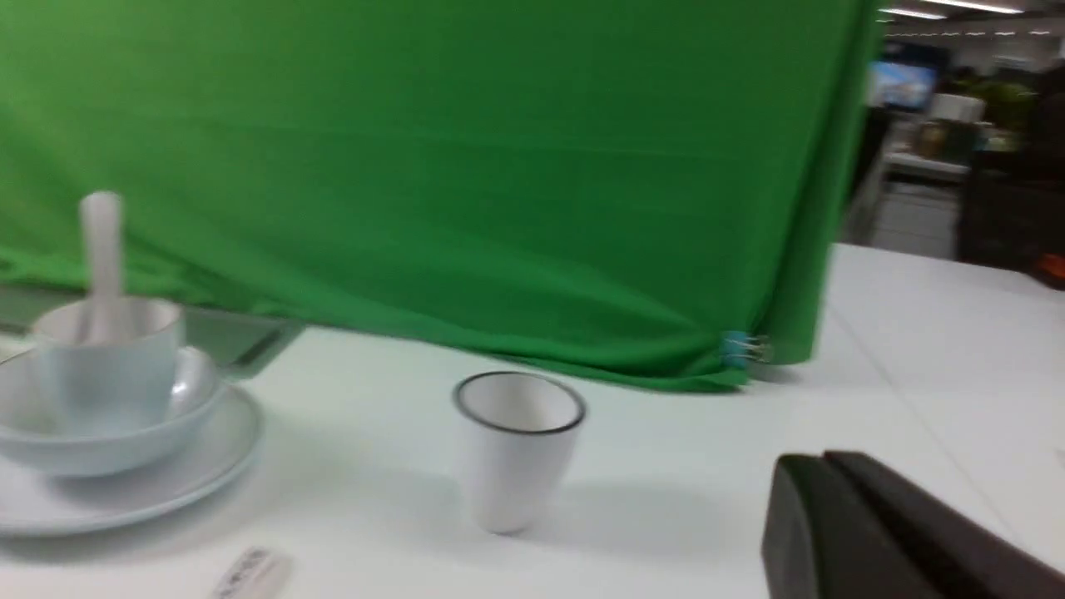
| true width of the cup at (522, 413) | 2.5 inches |
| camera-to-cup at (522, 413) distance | 17.9 inches |
